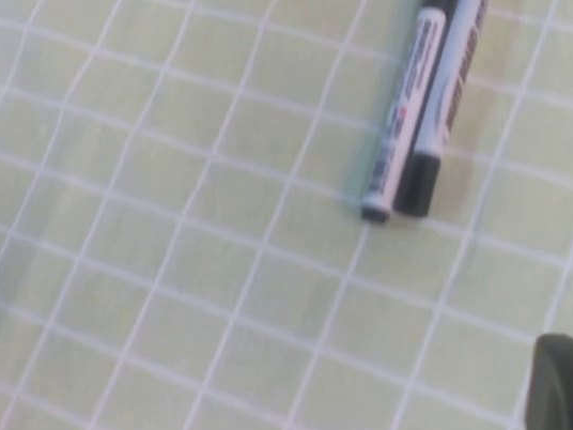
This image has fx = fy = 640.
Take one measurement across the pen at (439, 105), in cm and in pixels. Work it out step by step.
Physical span ≈ 1.6 cm
Endpoints: (428, 102), (456, 110)
Span in the image = √((456 − 428)² + (110 − 102)²) = 29 px
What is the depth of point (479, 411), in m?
0.294
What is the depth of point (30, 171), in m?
0.373
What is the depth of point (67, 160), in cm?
37.0
